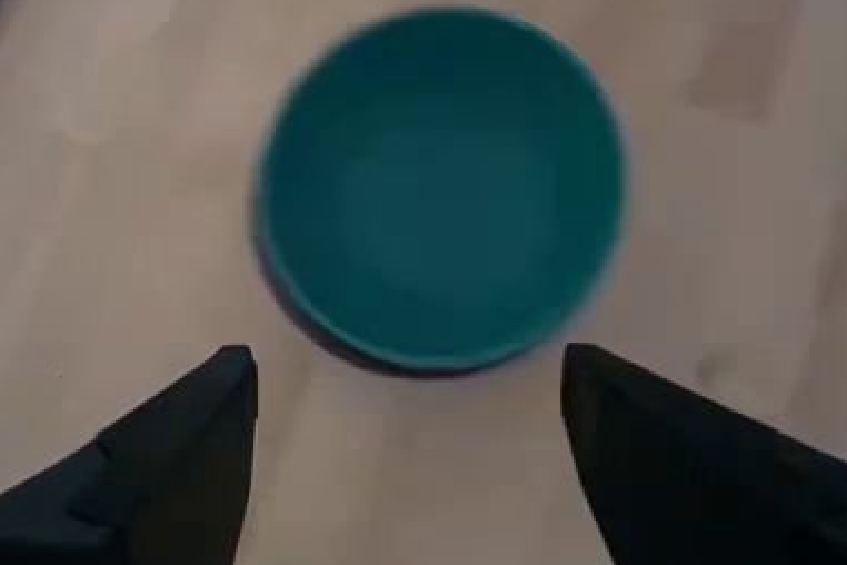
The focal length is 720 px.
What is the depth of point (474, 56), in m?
0.318
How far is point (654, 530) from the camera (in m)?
0.082
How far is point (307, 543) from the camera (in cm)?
35.9
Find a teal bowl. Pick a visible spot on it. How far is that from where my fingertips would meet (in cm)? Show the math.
Where the fingertips would meet: at (418, 376), depth ≈ 11.0 cm
Teal bowl: at (441, 185), depth ≈ 33.0 cm
Ahead = object depth − fingertip depth = 33.0 − 11.0 = 22.0 cm
Right of the fingertips ≈ 3.1 cm
Down from the fingertips ≈ -4.9 cm
Straight-line distance = √(ahead² + right² + down²) = √(22.0² + 3.1² + (-4.9)²) = 22.8 cm
